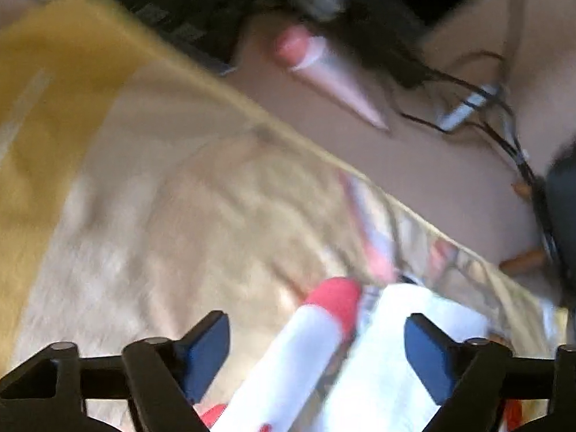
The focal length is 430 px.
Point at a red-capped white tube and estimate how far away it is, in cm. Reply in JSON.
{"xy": [274, 393], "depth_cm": 18.2}
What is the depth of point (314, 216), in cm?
28.5
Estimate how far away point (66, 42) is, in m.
0.194
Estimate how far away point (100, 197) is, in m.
0.189
